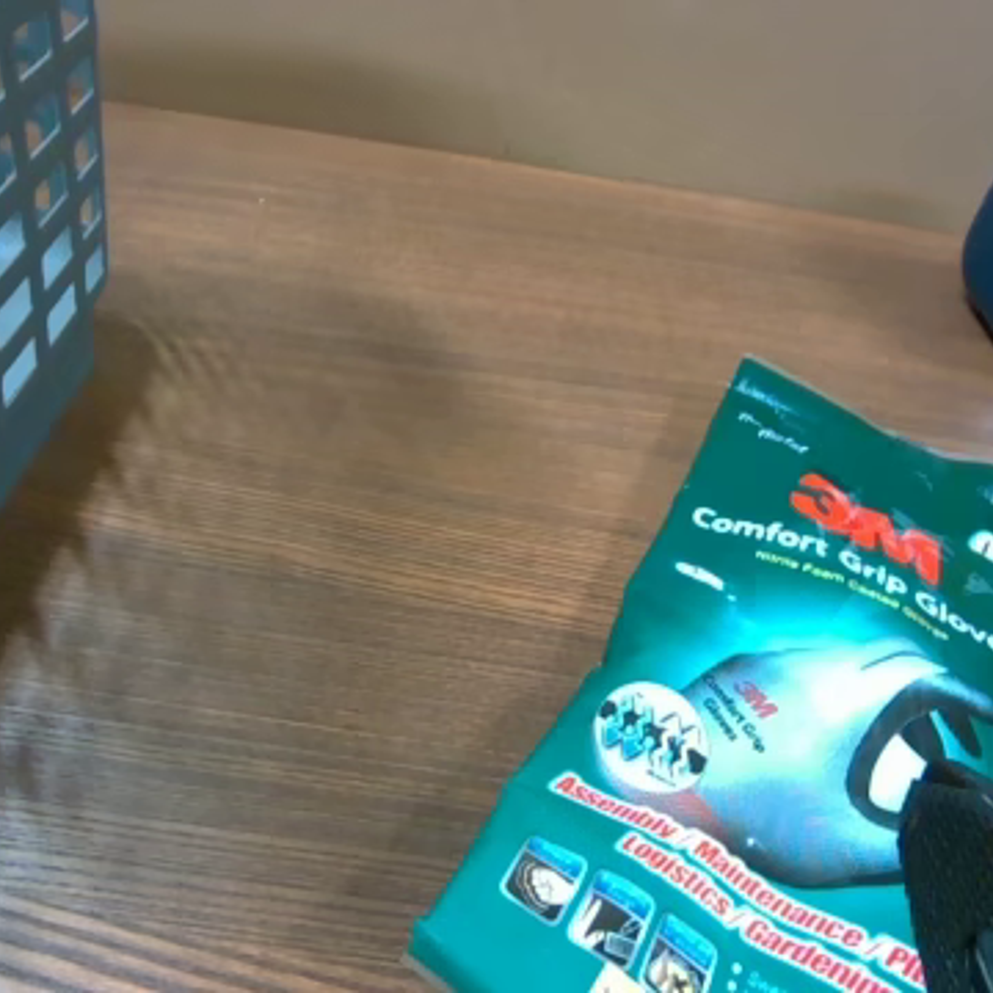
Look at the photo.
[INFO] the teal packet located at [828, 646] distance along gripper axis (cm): 16
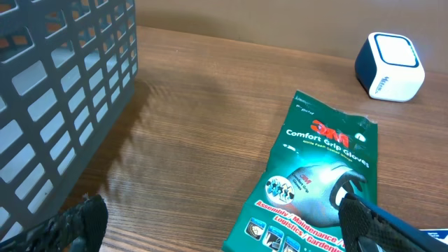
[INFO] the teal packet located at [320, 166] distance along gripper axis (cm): 15
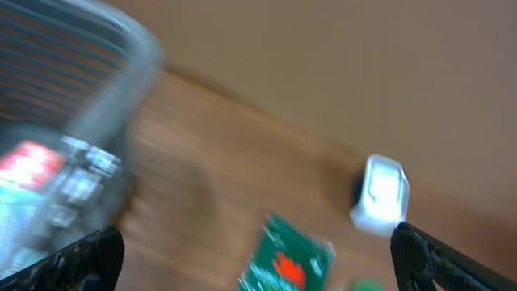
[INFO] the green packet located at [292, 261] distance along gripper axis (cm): 25
